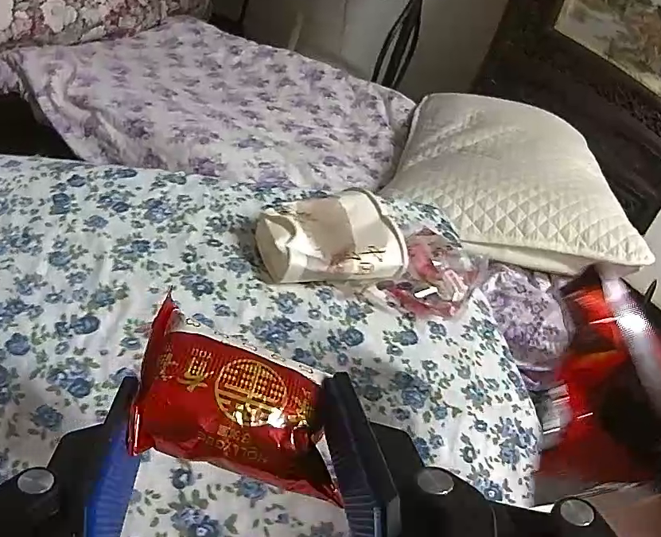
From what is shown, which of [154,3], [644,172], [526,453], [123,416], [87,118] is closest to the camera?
[123,416]

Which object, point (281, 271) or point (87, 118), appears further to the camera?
point (87, 118)

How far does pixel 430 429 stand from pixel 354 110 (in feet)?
3.141

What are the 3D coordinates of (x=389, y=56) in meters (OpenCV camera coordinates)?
(0.189, -0.606, 1.321)

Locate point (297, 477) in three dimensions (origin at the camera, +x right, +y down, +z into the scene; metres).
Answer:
(-0.006, 0.048, 0.105)

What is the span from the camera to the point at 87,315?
0.257 metres

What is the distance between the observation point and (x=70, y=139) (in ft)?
2.492

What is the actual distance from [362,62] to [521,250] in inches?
44.74

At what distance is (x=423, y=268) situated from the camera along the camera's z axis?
0.332 meters

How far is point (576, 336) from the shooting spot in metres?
0.189

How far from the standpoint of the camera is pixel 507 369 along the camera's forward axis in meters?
0.338

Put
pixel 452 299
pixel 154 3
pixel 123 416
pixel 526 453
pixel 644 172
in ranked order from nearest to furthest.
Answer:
1. pixel 123 416
2. pixel 526 453
3. pixel 452 299
4. pixel 644 172
5. pixel 154 3

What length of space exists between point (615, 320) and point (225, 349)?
0.163 meters

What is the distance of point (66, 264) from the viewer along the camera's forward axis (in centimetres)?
27.8

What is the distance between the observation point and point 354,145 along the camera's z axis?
0.994 m

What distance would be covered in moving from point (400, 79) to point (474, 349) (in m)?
1.277

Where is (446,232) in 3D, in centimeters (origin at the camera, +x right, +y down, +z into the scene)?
(10.9, -3.3, 45.0)

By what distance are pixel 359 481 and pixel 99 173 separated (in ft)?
1.125

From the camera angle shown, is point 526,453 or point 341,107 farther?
point 341,107

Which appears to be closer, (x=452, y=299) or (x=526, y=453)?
(x=526, y=453)

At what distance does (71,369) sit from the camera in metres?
0.228

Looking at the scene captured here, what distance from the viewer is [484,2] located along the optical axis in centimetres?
119.2

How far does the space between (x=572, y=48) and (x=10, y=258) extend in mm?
1263
